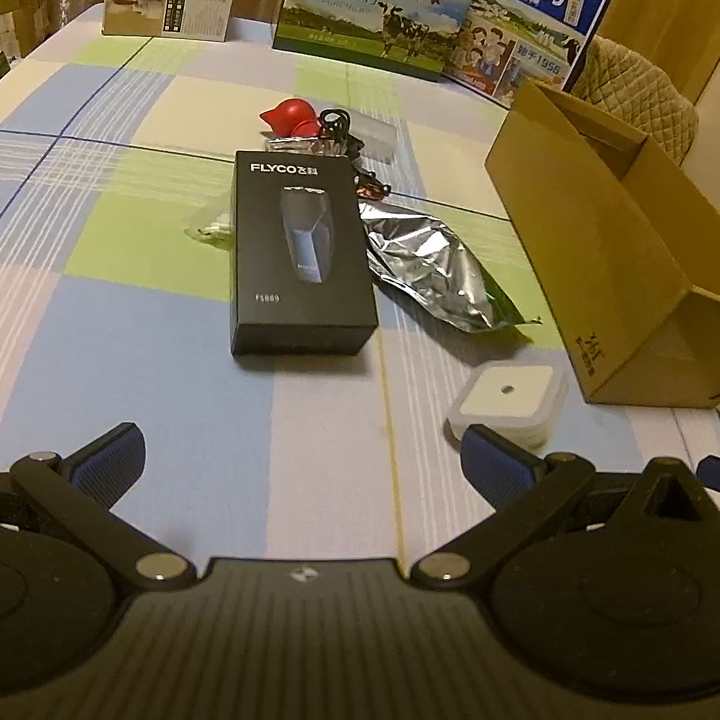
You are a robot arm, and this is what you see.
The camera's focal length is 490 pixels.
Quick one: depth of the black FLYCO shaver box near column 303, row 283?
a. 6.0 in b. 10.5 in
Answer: b
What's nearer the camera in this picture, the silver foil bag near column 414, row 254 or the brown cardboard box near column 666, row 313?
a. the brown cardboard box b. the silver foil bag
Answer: a
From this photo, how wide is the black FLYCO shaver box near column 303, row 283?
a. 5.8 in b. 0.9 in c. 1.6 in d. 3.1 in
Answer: d
